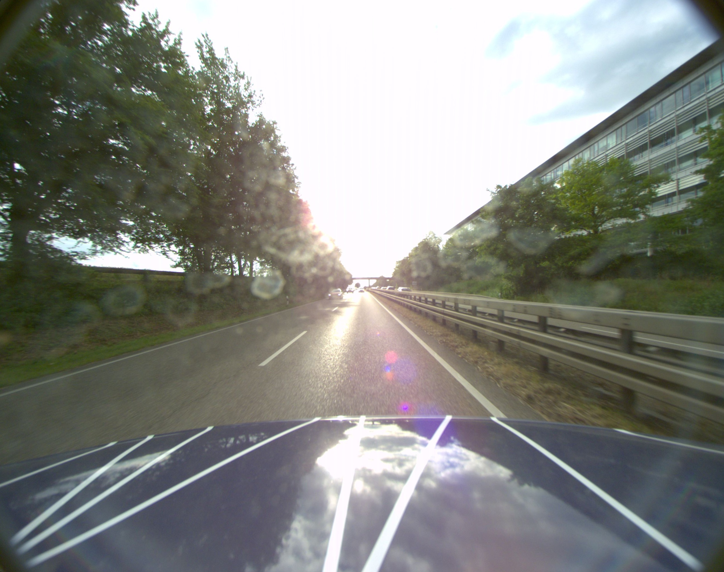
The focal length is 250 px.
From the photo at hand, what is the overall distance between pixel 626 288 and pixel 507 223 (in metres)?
10.3

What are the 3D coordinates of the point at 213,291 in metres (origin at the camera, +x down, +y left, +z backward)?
(0.21, 10.76, -18.23)

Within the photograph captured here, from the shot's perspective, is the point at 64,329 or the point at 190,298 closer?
the point at 64,329

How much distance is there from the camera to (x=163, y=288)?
15719 millimetres

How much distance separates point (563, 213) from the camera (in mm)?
21971

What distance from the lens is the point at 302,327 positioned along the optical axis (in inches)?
424

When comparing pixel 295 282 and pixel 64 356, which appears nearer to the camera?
pixel 64 356

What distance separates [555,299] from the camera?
2055 centimetres

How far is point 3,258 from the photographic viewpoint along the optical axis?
25.4 ft

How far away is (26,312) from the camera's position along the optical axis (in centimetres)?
802

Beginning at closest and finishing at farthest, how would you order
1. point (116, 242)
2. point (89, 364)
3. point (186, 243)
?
point (89, 364) < point (116, 242) < point (186, 243)

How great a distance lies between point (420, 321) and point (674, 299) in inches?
557

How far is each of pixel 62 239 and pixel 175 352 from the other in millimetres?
8734

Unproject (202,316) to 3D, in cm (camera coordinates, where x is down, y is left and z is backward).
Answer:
(173, 1005, -1582)

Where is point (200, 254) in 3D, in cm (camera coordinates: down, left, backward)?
(-225, 1069, -1667)

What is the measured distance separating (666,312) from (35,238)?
27.2m

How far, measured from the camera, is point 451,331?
28.8ft

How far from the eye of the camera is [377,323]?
11.5 meters

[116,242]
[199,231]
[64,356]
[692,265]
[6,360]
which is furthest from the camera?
[692,265]

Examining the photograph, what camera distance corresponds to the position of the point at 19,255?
7.86 metres

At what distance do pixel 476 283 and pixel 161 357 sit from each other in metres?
40.0

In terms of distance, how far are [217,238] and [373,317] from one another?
12.2 m

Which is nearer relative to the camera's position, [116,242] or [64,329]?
[64,329]
